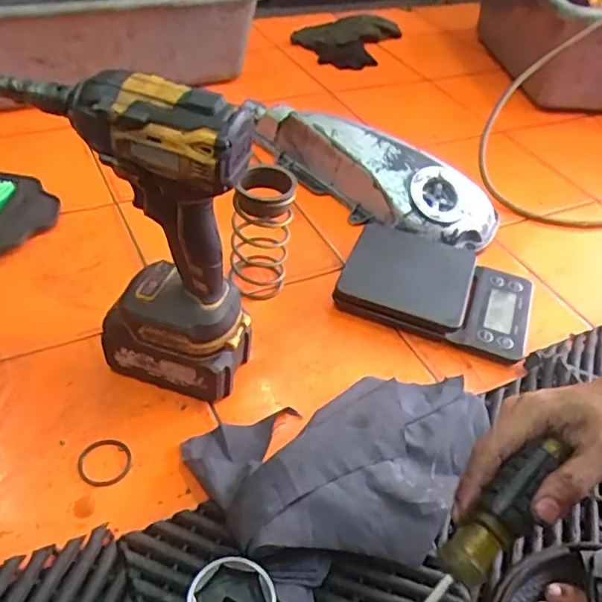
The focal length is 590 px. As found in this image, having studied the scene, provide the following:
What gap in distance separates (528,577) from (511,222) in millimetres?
445

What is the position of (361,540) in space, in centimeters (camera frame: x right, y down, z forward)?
(4.1, 16.3, 40.1)

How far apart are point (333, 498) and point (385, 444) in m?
0.07

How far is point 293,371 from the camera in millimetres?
537

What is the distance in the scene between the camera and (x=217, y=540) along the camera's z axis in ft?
1.37

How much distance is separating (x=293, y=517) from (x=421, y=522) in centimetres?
10.2

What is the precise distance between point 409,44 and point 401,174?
627mm

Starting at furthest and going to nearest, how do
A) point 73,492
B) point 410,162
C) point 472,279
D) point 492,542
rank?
point 410,162 → point 472,279 → point 73,492 → point 492,542

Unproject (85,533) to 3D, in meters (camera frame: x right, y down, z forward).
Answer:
(-0.151, 0.163, 0.415)

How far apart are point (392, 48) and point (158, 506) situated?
0.98 meters

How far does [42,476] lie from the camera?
431mm

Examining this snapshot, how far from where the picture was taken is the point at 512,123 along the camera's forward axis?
888mm

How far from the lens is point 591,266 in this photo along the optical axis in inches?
27.64

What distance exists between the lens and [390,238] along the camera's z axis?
0.67 meters

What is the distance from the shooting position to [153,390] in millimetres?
500

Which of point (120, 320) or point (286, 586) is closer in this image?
point (286, 586)

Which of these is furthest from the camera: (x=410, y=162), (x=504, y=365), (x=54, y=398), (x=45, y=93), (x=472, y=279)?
(x=410, y=162)

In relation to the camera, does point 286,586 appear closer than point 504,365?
Yes

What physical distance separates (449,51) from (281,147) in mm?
705

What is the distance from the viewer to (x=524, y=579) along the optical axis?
0.40 meters

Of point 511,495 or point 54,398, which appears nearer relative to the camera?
point 511,495

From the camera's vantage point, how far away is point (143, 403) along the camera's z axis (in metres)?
0.49

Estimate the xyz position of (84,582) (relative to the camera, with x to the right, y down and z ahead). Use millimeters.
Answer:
(-143, 185, 390)
